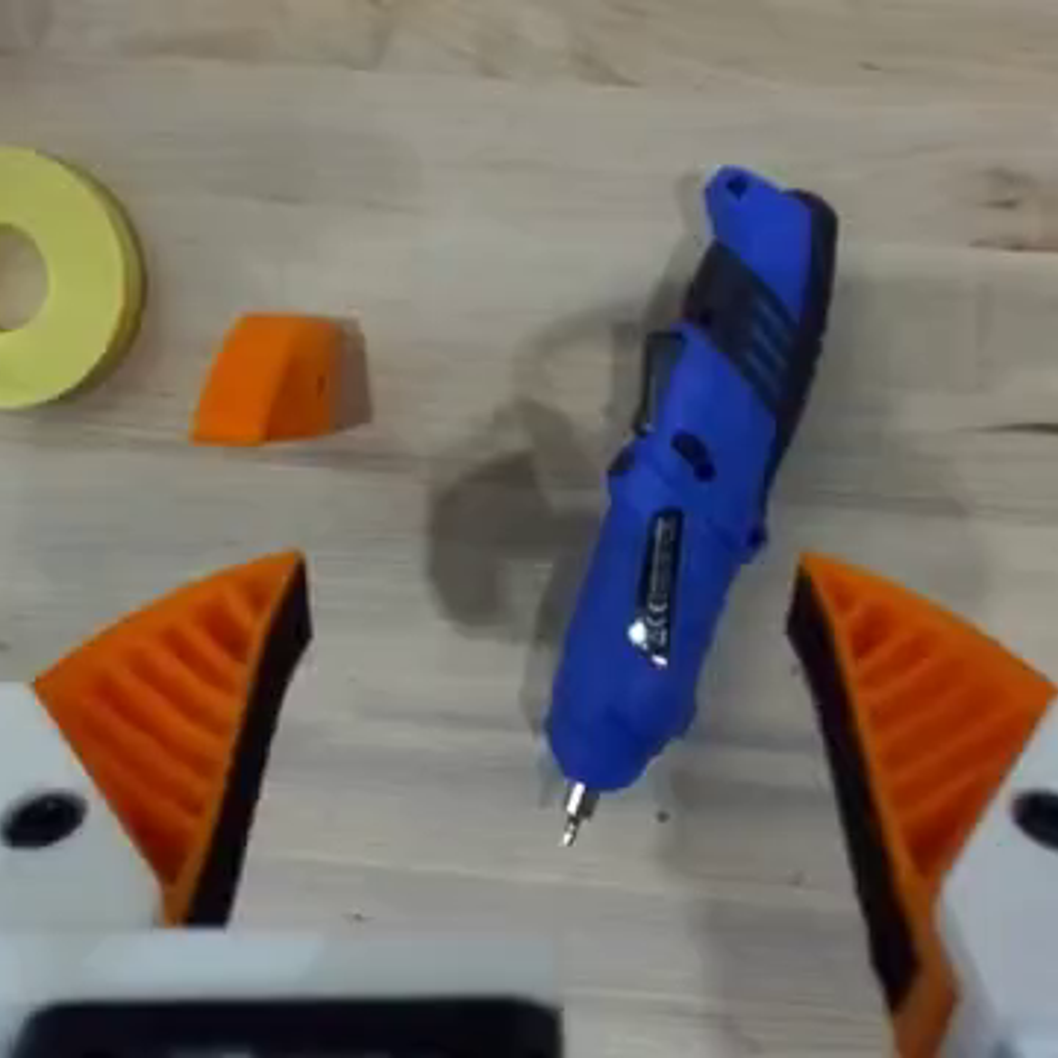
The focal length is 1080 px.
Judging by the image, how wide do you think the blue screwdriver is, in mm? Answer in JSON.
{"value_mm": 53}
Checking: how far is the blue screwdriver from my camera right now, in mm? Answer in JSON.
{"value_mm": 339}
What would the blue screwdriver measure tip to tip, in mm? Answer in JSON.
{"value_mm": 226}
